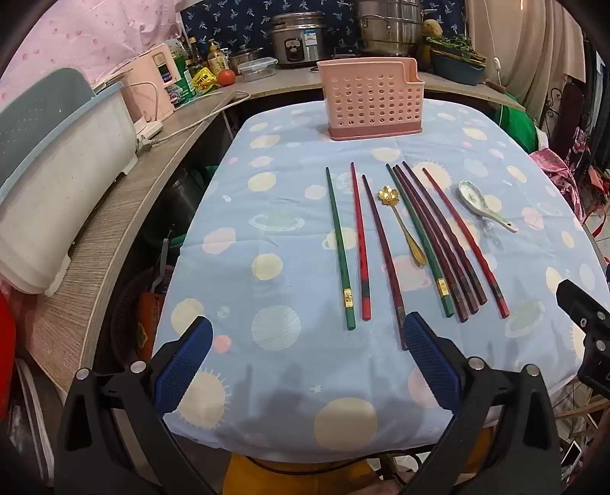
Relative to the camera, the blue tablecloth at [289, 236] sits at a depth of 275 mm.
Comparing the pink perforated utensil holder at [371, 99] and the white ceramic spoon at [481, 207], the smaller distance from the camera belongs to the white ceramic spoon.
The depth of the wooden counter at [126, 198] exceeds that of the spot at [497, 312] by 115 mm.
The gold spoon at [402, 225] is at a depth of 259 mm.
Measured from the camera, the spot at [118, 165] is 311 mm away.
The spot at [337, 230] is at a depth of 268 mm.
